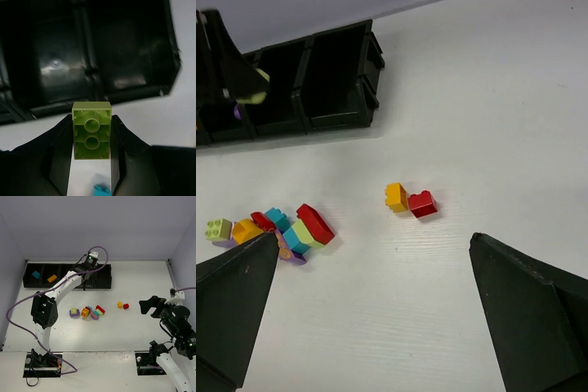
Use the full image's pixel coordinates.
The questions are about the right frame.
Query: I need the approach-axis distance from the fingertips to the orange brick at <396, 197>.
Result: 20.3 centimeters
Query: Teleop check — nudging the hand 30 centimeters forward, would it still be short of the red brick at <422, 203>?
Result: no
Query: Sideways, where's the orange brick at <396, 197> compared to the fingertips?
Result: right: 3.2 centimeters
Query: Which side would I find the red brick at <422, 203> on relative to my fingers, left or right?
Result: right
